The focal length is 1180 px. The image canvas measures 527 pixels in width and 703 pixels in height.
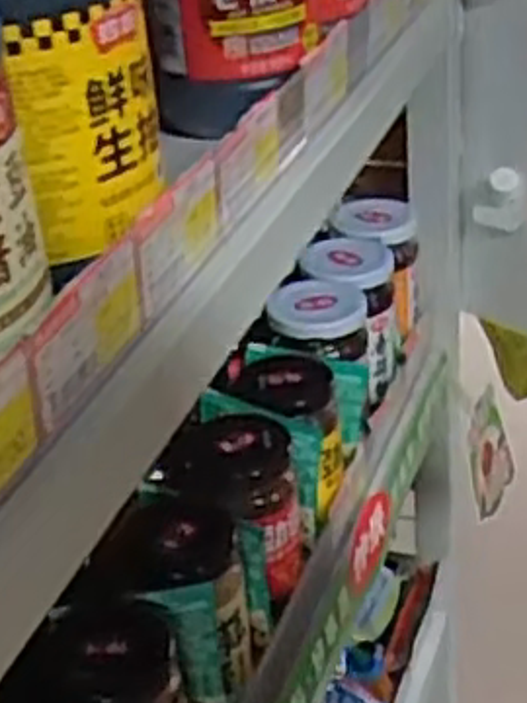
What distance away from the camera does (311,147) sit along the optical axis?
1.714 feet

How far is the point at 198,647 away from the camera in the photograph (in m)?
0.53

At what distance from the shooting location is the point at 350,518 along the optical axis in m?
0.70

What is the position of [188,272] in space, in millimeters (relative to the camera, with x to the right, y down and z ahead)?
(-27, -29, 427)

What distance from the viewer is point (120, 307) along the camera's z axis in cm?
38.1

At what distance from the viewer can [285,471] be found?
2.045 ft

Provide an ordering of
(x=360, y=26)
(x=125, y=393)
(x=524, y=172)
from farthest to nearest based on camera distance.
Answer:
1. (x=524, y=172)
2. (x=360, y=26)
3. (x=125, y=393)

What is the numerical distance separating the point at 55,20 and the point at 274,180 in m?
0.15

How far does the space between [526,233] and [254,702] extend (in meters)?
0.39

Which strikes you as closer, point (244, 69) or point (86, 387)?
point (86, 387)

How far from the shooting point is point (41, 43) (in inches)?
14.05

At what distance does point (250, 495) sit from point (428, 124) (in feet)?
0.96

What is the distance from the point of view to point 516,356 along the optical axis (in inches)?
34.62

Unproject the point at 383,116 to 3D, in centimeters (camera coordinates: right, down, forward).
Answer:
(6.4, -12.5, 62.6)

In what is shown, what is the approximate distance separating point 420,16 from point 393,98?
11.7 cm

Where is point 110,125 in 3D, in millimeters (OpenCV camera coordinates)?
(-50, -74, 380)

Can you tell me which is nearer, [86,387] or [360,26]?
[86,387]

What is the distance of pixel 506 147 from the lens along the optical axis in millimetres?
843

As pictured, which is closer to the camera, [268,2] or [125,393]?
[125,393]

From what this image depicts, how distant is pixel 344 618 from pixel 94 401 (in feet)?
1.11

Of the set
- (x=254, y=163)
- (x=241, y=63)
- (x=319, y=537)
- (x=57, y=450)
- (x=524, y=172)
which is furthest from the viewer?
(x=524, y=172)

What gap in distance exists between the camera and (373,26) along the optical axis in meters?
0.64

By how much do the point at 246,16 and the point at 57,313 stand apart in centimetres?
23.2
